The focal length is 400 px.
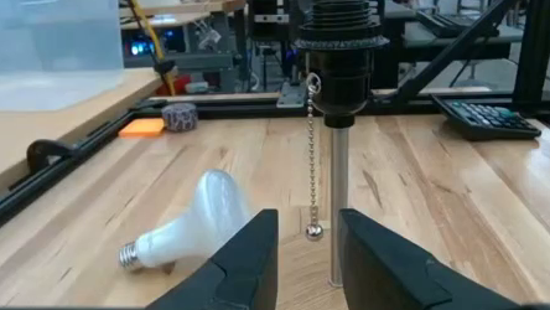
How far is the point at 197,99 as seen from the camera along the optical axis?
89.0 cm

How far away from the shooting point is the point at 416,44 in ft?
3.797

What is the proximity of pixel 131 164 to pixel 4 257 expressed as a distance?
0.751ft

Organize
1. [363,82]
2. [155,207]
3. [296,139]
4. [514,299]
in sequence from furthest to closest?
[296,139] > [155,207] > [514,299] > [363,82]

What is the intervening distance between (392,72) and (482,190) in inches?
30.10

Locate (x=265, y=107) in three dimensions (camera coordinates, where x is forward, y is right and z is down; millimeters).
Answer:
(779, -18, -92)

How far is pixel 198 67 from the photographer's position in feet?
9.072

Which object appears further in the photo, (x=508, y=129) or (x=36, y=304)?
(x=508, y=129)

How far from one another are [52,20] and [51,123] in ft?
0.712

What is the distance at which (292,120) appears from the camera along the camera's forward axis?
753 millimetres

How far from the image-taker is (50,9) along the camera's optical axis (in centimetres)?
80.6

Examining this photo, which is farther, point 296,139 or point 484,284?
point 296,139

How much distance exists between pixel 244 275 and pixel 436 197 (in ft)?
1.471

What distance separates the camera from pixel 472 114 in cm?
64.0

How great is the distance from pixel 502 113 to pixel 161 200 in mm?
556

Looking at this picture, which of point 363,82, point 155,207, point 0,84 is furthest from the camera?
point 0,84

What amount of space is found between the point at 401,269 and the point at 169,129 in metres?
0.711

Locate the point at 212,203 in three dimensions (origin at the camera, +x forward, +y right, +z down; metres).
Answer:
(0.339, -0.053, 0.041)

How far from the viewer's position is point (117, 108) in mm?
905

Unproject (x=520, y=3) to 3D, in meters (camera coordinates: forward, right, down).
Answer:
(0.709, 0.439, -0.271)

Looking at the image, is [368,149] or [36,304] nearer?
[36,304]

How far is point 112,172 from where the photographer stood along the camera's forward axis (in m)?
0.592

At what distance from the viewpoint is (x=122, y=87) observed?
40.98 inches
